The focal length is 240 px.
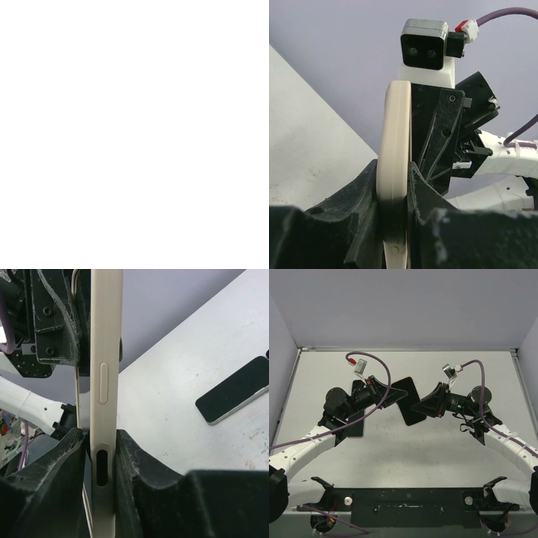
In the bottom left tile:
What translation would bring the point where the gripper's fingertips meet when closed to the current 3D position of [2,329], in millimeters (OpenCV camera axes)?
(-177, -129, 195)

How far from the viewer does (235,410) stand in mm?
446

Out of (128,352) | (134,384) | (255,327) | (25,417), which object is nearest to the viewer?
(25,417)

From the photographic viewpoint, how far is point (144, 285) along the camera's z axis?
2.236ft

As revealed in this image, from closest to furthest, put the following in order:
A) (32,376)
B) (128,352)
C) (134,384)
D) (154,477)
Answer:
(154,477), (32,376), (134,384), (128,352)

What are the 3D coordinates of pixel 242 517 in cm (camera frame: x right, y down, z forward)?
(1.3, 1.4, 3.2)

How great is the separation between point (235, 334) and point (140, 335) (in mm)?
301

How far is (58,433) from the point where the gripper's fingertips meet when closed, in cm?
38.9

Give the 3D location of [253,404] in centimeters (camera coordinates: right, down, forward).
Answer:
(19.8, 0.1, 43.5)

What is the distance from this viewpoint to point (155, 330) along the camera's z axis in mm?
771

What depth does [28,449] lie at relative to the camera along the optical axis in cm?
88.6

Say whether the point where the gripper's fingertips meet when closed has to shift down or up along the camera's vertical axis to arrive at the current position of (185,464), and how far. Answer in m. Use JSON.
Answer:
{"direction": "down", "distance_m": 0.091}

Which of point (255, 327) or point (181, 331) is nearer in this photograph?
point (255, 327)

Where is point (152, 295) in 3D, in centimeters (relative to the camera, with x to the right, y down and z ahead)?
(4.9, -30.8, 70.4)

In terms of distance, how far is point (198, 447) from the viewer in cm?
45.1

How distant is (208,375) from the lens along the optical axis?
0.537m

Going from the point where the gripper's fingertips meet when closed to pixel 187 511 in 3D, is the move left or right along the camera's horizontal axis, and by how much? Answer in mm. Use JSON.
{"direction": "right", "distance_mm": 30}

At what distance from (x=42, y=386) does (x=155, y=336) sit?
411 millimetres

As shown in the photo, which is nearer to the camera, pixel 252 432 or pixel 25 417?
pixel 252 432

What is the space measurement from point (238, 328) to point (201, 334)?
9.2 centimetres

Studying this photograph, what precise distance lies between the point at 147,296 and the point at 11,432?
2.788 ft

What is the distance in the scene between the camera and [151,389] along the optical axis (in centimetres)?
63.5

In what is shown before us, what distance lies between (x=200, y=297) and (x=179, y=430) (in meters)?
0.445

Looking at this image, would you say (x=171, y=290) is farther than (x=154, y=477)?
Yes

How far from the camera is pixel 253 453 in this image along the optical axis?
0.388m

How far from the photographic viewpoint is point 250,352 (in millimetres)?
502

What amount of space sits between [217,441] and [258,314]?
1.001 feet
